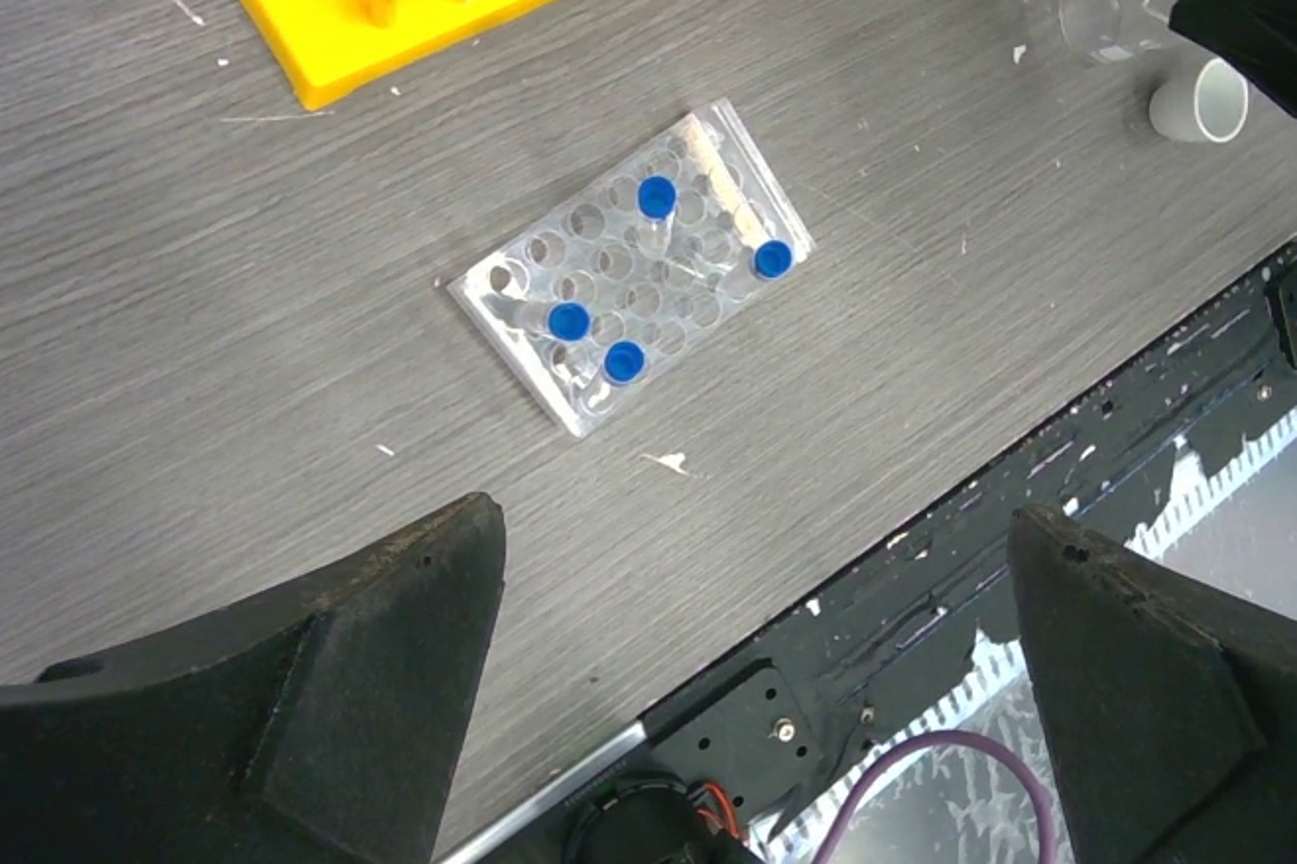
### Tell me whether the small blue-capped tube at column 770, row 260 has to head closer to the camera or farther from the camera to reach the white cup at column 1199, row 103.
Farther

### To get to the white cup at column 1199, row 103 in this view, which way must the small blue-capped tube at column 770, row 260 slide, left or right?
Right

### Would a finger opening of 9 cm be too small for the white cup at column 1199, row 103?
No

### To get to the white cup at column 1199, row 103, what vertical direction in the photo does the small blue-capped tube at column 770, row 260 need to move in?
Up

